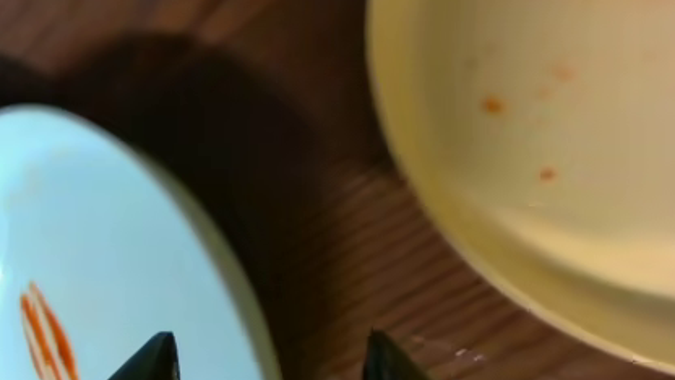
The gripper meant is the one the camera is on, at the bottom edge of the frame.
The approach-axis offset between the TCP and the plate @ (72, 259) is 4.0 inches.
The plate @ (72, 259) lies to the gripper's left.
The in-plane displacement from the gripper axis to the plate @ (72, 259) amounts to 3.0 inches left and 1.6 inches down.
